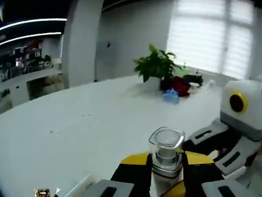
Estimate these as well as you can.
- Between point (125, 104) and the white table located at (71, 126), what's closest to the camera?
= white table located at (71, 126)
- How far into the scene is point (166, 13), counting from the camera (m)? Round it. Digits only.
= 2.01
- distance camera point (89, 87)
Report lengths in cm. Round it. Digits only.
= 106
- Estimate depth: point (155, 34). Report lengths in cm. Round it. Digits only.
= 228
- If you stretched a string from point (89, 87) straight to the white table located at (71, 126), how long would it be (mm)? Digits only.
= 612
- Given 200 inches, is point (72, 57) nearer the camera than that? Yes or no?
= yes
